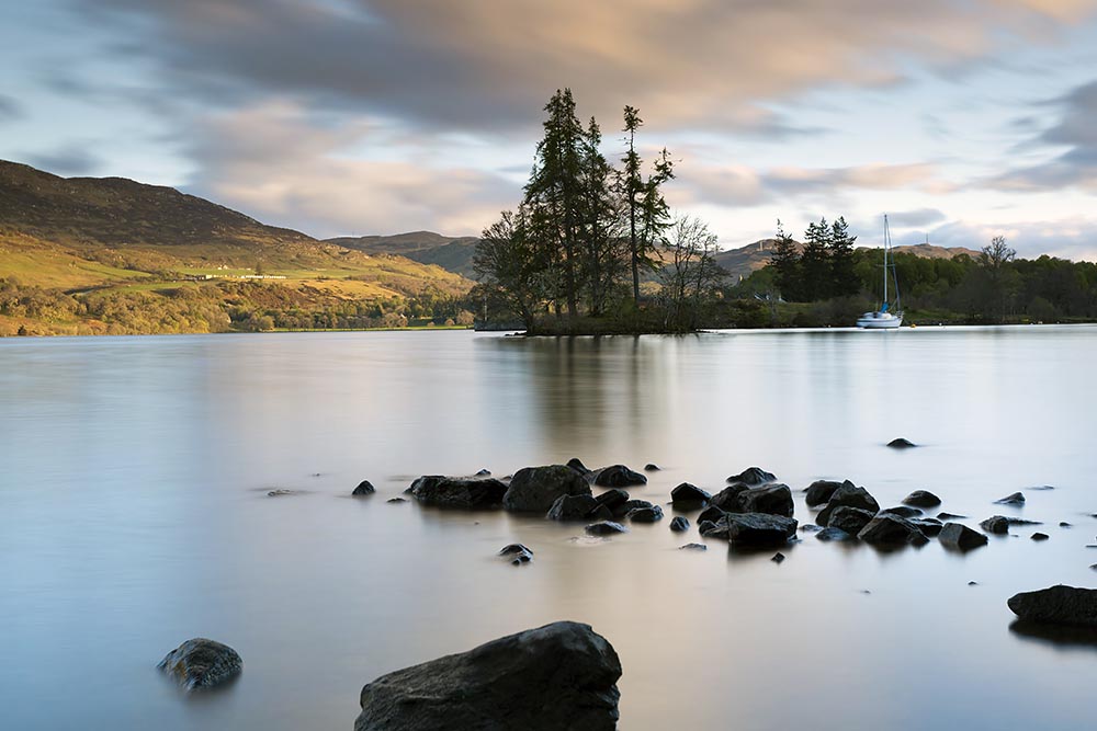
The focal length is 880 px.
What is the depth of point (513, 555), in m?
8.441
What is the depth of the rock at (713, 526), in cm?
927.3
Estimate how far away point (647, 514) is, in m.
10.062
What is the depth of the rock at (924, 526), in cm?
919.5
